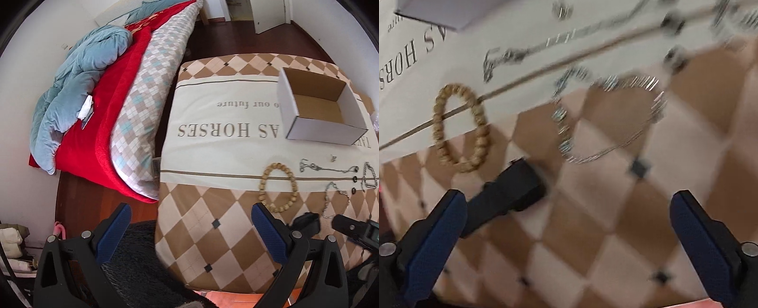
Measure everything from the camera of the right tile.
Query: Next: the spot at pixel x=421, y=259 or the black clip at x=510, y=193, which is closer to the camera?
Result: The spot at pixel x=421, y=259 is the nearer one.
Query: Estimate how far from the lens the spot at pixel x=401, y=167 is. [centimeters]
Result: It's 27.9 cm away.
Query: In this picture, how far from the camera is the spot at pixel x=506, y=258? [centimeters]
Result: Roughly 22.8 cm.
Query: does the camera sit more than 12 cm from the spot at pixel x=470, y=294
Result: yes
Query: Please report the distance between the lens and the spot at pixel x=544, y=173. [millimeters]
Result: 199 mm from the camera.
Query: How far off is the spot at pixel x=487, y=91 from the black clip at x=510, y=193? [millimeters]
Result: ~92 mm
